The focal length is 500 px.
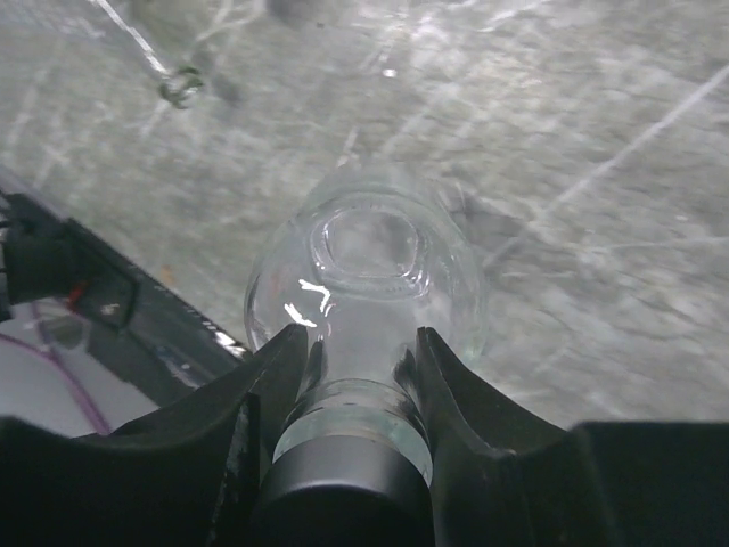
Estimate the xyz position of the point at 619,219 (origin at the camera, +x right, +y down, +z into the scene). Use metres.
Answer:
(0.151, -0.032, 0.287)

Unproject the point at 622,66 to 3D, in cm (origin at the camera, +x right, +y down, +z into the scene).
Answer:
(14.6, -11.7, 27.2)

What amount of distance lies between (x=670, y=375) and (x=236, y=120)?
359mm

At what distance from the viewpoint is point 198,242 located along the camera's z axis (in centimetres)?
44.3

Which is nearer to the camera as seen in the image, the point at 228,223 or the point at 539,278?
the point at 539,278

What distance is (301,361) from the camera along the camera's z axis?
13.3cm

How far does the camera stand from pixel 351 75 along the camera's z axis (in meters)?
0.348

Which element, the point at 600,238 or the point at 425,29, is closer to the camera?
the point at 600,238

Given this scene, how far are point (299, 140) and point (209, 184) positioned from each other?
9.9cm

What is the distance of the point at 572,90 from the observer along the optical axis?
11.26 inches

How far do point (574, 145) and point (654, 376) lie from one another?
0.148 metres

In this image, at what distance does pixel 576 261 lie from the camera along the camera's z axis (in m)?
0.303

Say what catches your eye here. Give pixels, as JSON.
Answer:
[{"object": "wine bottle", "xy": [362, 274]}]

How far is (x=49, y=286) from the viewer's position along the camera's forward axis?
486 mm

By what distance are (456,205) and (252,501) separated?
0.272 meters

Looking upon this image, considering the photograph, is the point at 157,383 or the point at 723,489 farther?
the point at 157,383

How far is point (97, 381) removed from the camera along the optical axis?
0.546 metres

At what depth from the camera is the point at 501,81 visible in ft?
0.994
